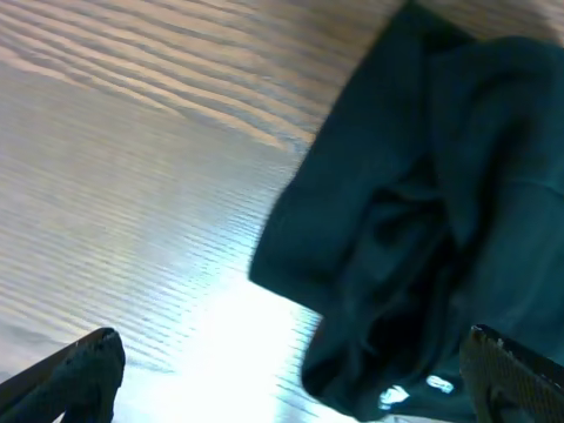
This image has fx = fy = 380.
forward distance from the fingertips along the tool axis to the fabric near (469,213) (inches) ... 5.4
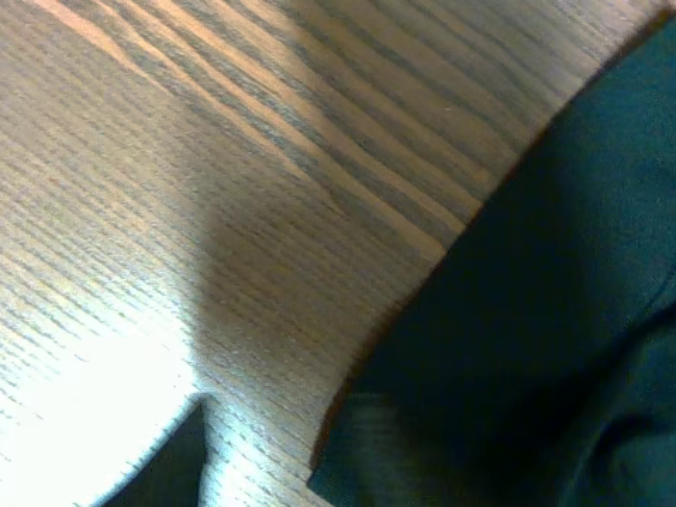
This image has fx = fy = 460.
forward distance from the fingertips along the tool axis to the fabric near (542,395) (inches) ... 1.9
